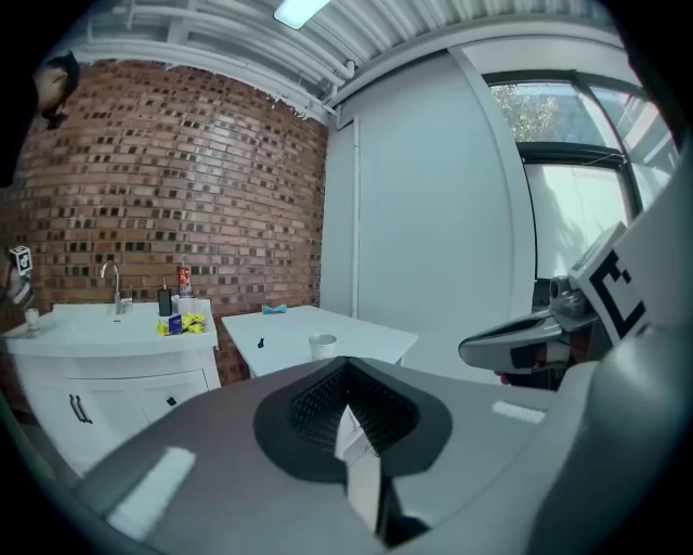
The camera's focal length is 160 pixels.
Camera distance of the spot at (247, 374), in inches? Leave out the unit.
37.8
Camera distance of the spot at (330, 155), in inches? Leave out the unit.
52.2
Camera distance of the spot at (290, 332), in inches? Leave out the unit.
26.0
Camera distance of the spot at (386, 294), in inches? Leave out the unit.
39.2
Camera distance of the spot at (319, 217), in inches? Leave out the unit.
54.1
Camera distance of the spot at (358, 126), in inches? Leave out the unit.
42.8
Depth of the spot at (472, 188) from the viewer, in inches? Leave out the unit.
25.2
